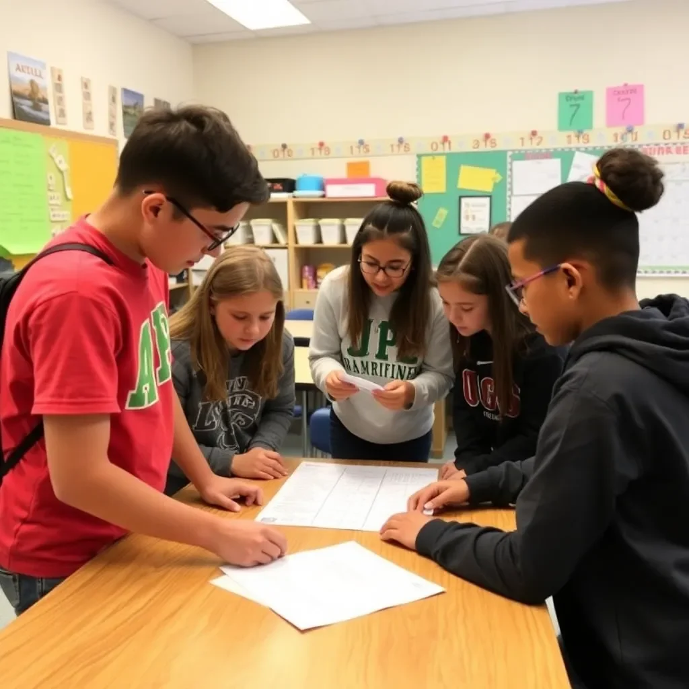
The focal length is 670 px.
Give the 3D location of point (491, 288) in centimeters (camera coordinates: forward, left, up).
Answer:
(160, -35, 13)

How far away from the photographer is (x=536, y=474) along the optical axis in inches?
37.9

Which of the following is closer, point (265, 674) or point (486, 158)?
point (265, 674)

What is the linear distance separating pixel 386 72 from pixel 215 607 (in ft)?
15.2

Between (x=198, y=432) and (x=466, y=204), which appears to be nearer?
(x=198, y=432)

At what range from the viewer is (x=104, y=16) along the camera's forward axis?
4188 mm

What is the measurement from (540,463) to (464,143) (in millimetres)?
4234

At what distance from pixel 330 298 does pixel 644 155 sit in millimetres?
1043

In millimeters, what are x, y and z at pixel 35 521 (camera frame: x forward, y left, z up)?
(1053, 483, -276)

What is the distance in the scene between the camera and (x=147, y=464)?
1.13 m

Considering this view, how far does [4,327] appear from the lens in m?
1.02

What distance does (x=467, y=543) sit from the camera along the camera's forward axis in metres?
1.10

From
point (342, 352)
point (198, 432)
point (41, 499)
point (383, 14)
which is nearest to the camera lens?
point (41, 499)

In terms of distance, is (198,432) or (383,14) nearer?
(198,432)

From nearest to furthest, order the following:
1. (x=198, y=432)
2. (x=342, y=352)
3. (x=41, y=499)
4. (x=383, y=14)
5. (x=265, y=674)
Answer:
(x=265, y=674) → (x=41, y=499) → (x=198, y=432) → (x=342, y=352) → (x=383, y=14)

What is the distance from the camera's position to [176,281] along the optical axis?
16.0 feet

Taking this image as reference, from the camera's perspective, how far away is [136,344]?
1.07 meters

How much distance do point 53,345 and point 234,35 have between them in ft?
15.6

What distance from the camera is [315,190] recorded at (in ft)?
16.1

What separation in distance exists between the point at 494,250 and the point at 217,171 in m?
0.81

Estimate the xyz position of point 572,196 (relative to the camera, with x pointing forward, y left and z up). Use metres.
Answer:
(1.04, -0.35, 0.23)

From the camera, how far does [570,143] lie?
467 cm

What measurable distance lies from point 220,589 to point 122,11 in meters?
4.37
